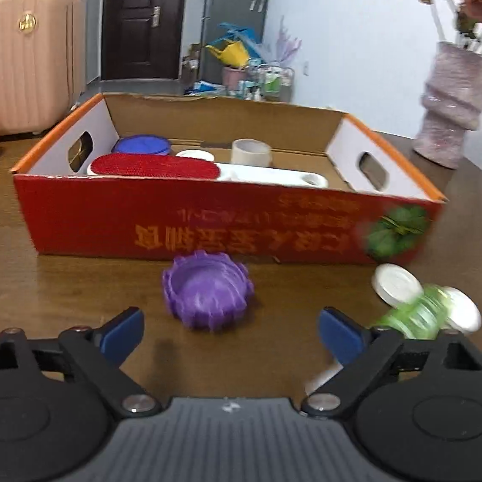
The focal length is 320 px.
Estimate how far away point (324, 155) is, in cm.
41.8
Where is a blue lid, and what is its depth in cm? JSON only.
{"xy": [150, 144], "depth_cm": 34.8}
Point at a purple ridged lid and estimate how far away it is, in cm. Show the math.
Location: (207, 289)
Edges: (166, 302), (248, 278)
Size in the image = sqrt((248 - 166)^2 + (302 - 278)^2) = 85 px
Physical size ≈ 5.1 cm
Depth = focal length * physical size / size in the image = 320 * 5.1 / 85 = 19.2 cm
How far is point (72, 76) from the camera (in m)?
0.403
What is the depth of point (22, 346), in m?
0.074
